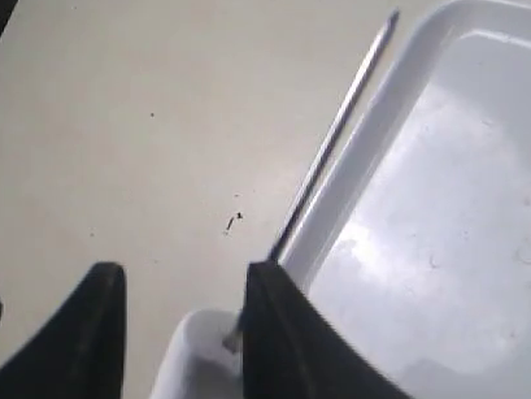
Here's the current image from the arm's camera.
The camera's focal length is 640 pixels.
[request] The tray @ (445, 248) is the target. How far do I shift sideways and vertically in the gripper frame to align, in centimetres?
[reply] right by 11.2, down by 6.9
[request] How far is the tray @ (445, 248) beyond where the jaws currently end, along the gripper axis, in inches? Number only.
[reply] 5.5
